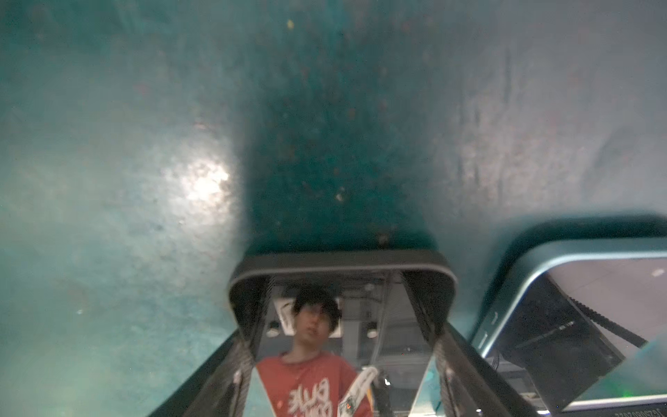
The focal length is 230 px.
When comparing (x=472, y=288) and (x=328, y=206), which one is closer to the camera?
(x=328, y=206)

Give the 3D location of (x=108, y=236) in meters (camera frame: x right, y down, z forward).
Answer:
(-0.069, 0.010, 0.069)

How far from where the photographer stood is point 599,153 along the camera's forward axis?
0.06m

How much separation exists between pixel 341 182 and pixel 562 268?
0.249 feet

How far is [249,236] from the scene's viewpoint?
71 mm

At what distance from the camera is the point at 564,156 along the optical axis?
6.4cm

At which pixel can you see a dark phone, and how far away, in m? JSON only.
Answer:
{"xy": [343, 267], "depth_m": 0.069}

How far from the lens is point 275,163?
60mm

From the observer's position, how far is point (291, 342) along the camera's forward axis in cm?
8.6

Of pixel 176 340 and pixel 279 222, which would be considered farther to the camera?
pixel 176 340

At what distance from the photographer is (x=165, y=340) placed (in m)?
0.10

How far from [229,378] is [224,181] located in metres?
0.06

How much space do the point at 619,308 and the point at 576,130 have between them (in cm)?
7.6

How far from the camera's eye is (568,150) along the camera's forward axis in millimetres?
63

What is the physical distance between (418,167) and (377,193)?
1.3cm

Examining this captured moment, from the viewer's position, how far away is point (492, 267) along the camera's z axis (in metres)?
0.08

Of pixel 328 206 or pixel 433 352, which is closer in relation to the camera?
pixel 328 206

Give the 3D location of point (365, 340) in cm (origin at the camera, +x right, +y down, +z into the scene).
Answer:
(0.8, 4.9, 8.9)
